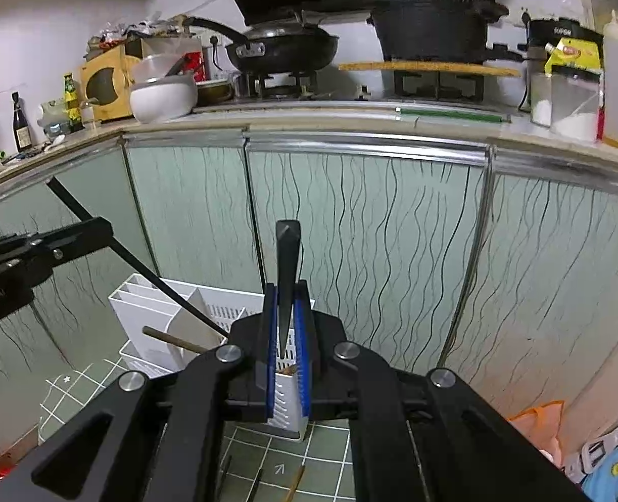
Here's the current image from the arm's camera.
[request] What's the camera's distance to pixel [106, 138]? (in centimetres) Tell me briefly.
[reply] 69.1 cm, roughly.
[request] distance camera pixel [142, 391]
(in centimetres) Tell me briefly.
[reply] That's 6.3 cm.
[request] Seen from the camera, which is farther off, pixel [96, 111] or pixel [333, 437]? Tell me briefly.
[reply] I think pixel [96, 111].
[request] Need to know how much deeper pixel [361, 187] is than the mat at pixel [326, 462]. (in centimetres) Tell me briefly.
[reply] That's about 19.8 cm.
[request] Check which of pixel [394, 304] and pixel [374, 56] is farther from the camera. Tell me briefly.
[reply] I'd go with pixel [374, 56].
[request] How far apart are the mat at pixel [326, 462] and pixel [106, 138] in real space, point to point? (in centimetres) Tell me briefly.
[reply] Roughly 89.9 cm in a straight line.
